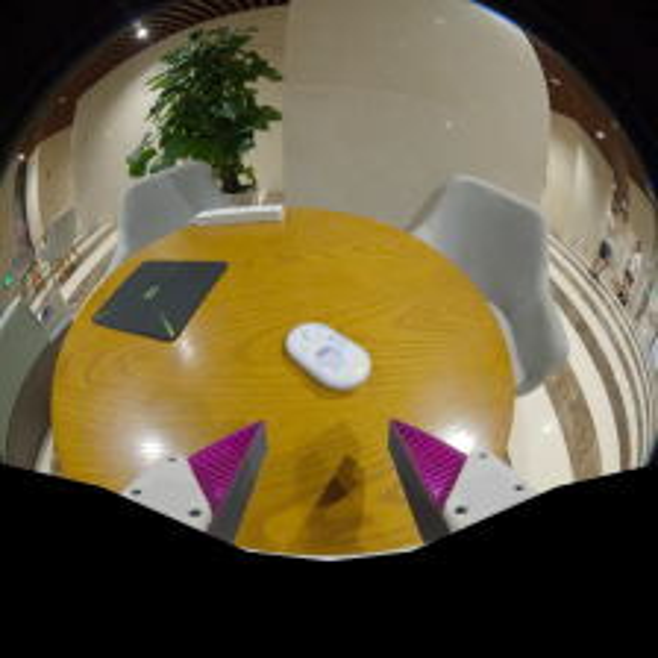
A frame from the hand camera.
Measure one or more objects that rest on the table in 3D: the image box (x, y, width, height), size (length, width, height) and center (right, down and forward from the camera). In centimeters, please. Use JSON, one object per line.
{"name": "white computer mouse", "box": [285, 323, 85, 68], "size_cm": [9.6, 5.4, 2.6], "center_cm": [-0.2, 3.3, 28.4]}

